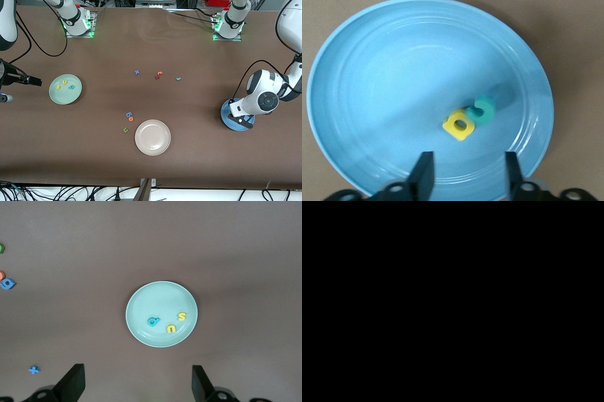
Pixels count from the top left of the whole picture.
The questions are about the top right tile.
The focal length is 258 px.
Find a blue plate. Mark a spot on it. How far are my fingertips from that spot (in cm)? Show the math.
Where the fingertips would meet: at (469, 165), depth ≈ 16.4 cm
Blue plate: at (371, 73), depth ≈ 21.5 cm
Ahead = object depth - fingertip depth = 21.5 - 16.4 = 5.1 cm
Right of the fingertips ≈ -8.5 cm
Down from the fingertips ≈ -5.8 cm
Straight-line distance = √(ahead² + right² + down²) = √(5.1² + (-8.5)² + (-5.8)²) = 11.5 cm
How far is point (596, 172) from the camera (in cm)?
25.2
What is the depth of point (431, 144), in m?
0.236
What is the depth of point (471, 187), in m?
0.241
